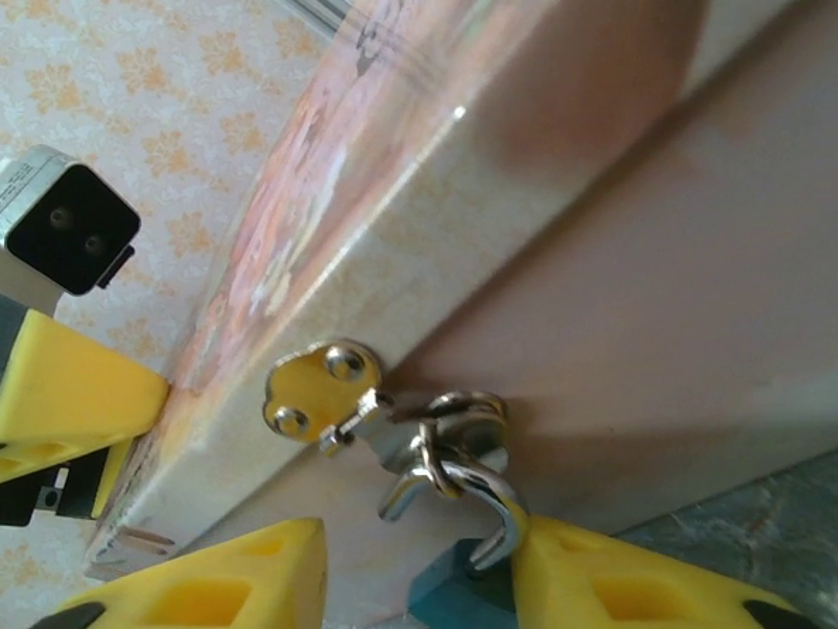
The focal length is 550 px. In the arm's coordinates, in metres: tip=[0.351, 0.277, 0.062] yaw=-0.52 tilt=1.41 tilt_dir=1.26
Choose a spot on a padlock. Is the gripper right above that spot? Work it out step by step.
Padlock: at (464, 604)
Going straight down, the gripper lands at: (471, 561)
Offset right in the image ≈ -0.010 m
Offset up in the image ≈ -0.002 m
Image right, in the arm's axes = (cos(yaw), sin(yaw)) = (cos(-0.52), sin(-0.52)) = (0.868, -0.497)
Image up, in the arm's axes = (-sin(yaw), cos(yaw)) = (0.497, 0.868)
Move = offset right × image right + offset up × image up = -0.010 × (0.868, -0.497) + (-0.002) × (0.497, 0.868) = (-0.010, 0.003) m
Goal = tip + move = (0.351, 0.277) + (-0.010, 0.003) = (0.341, 0.280) m
Distance to move = √((-0.010)² + 0.003²) = 0.010 m
Lined up (within 0.02 m)? 0.010 < 0.02, so yes
